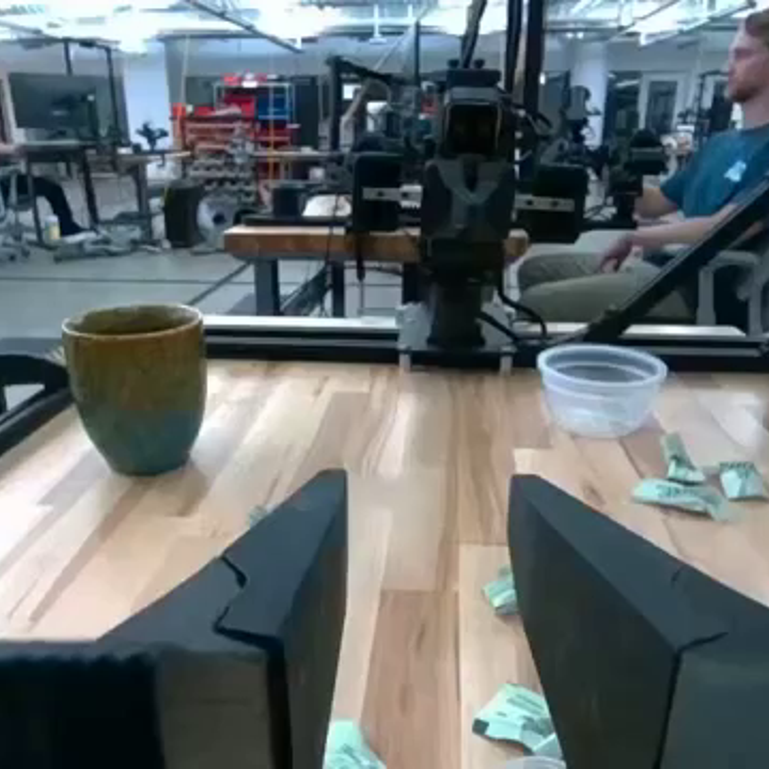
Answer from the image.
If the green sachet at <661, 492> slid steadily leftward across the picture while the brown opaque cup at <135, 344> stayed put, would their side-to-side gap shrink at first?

yes

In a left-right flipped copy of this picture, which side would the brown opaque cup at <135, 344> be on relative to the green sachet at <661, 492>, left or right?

right

